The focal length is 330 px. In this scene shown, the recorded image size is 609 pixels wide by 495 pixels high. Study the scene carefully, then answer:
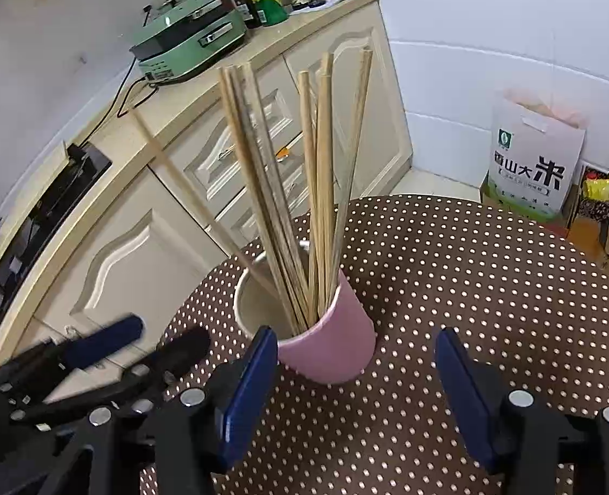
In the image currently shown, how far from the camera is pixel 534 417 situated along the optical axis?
5.9 centimetres

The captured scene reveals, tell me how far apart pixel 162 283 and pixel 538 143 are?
37.56 inches

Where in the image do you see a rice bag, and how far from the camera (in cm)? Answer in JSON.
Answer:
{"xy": [534, 156], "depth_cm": 67.2}

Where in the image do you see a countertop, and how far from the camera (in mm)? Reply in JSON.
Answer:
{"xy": [183, 107], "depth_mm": 602}

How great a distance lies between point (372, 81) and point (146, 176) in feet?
2.380

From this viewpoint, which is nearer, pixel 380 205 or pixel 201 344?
pixel 201 344

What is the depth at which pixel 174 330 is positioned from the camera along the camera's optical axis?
382mm

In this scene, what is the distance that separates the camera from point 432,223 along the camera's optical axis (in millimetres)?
331

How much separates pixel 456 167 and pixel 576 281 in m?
1.013

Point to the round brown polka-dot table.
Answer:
(464, 329)

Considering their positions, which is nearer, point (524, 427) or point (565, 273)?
point (524, 427)

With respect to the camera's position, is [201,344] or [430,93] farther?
[430,93]

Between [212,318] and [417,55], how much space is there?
37.41 inches

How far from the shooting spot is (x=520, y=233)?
0.281 meters

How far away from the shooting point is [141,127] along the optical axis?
642 millimetres

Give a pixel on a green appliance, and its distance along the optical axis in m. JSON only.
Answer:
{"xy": [187, 39], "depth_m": 0.637}

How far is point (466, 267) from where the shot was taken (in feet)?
0.944

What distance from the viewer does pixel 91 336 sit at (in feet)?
0.519

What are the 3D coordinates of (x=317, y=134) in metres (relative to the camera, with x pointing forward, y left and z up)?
(0.173, -0.006, 0.061)

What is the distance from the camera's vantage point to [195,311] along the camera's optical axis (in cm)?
38.7

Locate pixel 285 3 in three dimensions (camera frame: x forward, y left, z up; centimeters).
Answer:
(77.5, 8.4, 69.9)
